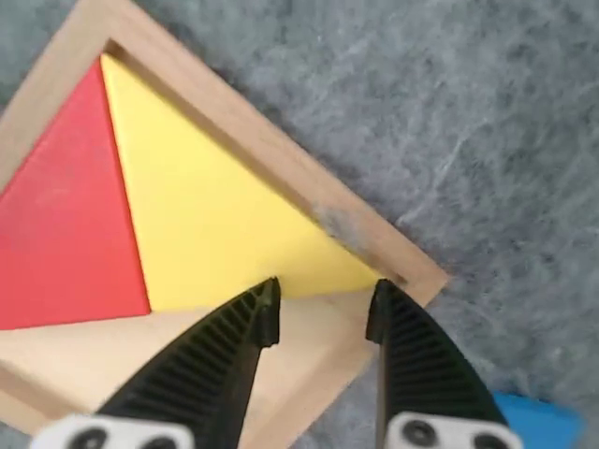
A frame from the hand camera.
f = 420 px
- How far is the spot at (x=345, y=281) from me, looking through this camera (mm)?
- 298 mm.
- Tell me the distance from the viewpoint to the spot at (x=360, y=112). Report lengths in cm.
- 27.0 cm.
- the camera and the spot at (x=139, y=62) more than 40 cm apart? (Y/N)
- N.
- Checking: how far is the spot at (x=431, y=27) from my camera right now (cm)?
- 25.4 cm.
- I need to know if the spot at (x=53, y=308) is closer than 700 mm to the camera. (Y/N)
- Y.
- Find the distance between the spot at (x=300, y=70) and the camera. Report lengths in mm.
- 261 mm.
